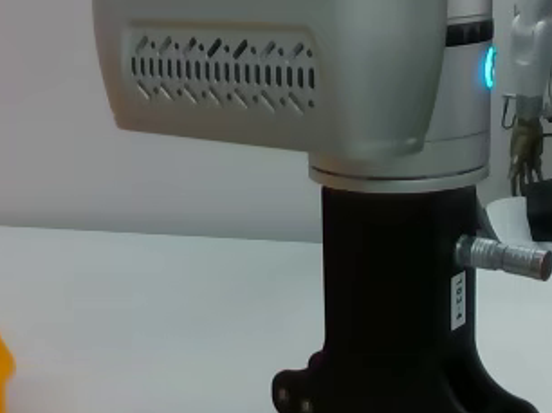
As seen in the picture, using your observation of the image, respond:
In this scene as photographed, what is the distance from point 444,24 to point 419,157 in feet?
0.125

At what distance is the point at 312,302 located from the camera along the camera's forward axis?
66.6cm

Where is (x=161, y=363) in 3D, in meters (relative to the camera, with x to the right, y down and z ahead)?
(-0.062, 0.084, 0.588)

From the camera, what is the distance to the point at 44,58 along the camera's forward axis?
753 millimetres

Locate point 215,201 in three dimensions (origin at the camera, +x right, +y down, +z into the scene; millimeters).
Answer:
(-43, -4, 777)

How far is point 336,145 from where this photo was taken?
0.952ft

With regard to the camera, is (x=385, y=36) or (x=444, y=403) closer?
(x=385, y=36)

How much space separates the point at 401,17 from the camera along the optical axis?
28.0cm

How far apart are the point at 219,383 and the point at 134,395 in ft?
0.147

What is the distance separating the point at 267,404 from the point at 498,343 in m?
0.147

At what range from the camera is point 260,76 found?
0.966 ft

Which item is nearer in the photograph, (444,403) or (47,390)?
(444,403)

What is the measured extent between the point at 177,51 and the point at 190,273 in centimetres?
40.9

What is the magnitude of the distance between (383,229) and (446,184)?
0.023 metres

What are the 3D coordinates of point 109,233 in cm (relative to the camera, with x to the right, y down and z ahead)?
(-11.8, 1.9, 77.1)

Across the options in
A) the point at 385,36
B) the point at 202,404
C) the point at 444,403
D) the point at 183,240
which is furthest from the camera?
the point at 183,240

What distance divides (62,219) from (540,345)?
0.354 m

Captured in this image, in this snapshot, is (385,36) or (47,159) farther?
(47,159)

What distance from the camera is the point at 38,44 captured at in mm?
750

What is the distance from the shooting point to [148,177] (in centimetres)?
77.5

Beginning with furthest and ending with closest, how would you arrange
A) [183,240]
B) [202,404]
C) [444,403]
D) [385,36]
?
1. [183,240]
2. [202,404]
3. [444,403]
4. [385,36]

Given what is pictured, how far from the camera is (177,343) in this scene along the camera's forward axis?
612 millimetres

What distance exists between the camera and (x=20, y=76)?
0.758 meters
